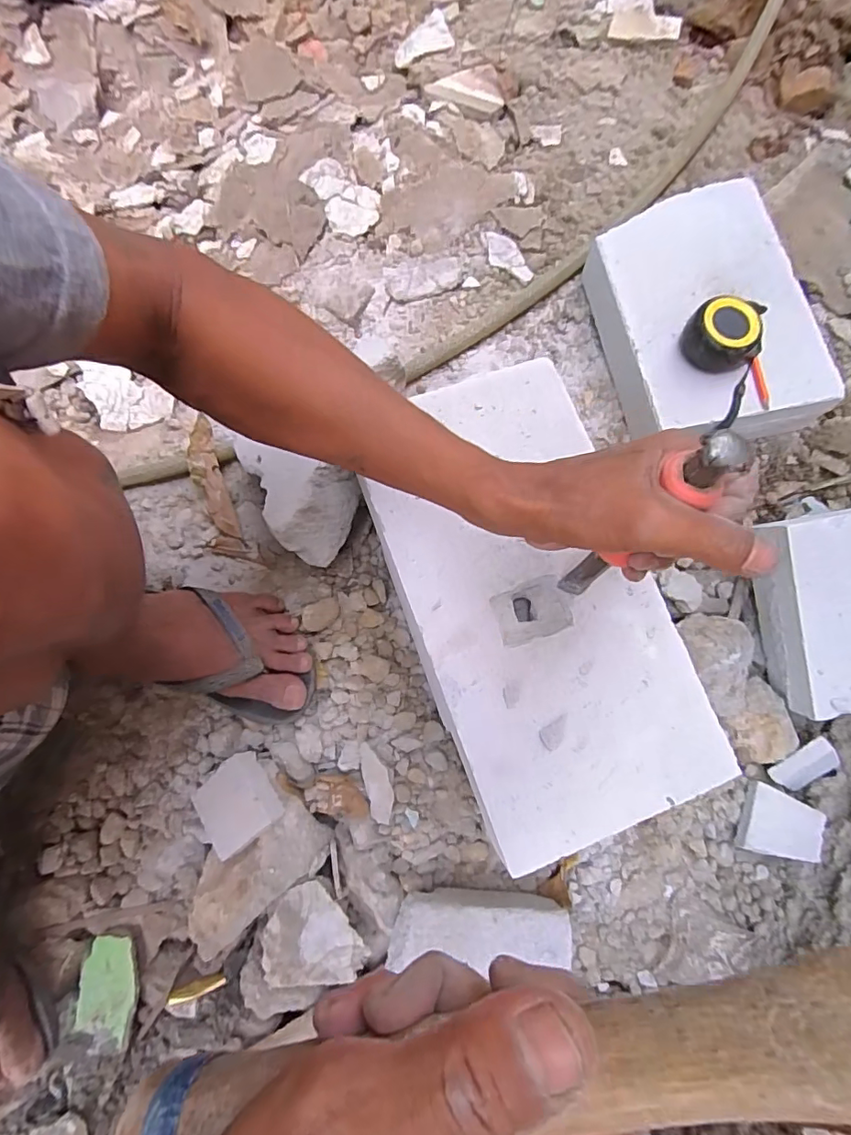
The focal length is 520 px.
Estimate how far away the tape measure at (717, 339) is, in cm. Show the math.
Endpoints: (679, 336), (763, 336)
Physical size: about 8.7 cm
Size in pixels = 763 - 679 = 84 px
Distance = focal length * physical size / size in pixels = 520 * 8.7 / 84 = 53.9 cm
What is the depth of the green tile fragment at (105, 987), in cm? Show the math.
Endpoints: (117, 935), (101, 1054)
Physical size: about 12.1 cm
Size in pixels = sqrt((117 - 101)^2 + (1054 - 935)^2) = 120 px
Distance = focal length * physical size / size in pixels = 520 * 12.1 / 120 = 52.4 cm
